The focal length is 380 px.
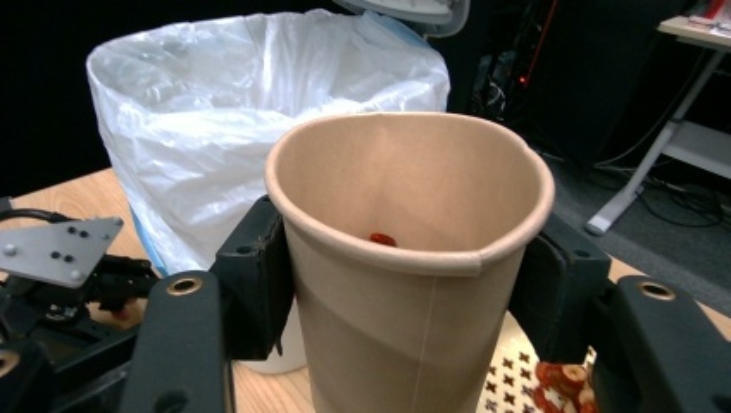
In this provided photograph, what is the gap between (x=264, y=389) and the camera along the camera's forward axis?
12.28 inches

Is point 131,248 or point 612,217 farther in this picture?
point 612,217

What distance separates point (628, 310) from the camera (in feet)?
0.208

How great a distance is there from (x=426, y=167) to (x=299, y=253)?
0.063 m

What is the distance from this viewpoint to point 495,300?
0.073m

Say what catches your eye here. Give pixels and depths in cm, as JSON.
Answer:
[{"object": "paper cup", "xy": [414, 284], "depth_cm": 6.2}, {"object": "bag-lined bin", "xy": [214, 129], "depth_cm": 15.9}]

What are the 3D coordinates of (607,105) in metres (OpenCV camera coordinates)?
(0.943, -0.391, 1.444)

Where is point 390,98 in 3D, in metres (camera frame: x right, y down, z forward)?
(0.014, -0.056, 0.197)

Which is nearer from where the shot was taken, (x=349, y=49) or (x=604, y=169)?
(x=349, y=49)

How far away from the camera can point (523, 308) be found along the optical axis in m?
0.087

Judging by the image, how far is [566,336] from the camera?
7.7 centimetres

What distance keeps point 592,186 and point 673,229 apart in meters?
0.351

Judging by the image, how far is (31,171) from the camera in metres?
0.997

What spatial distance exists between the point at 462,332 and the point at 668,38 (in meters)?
1.642

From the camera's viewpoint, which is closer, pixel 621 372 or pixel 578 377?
pixel 621 372

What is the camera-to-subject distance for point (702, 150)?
1427 millimetres

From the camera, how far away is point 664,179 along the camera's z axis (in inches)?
69.88

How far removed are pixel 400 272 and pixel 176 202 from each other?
140 mm
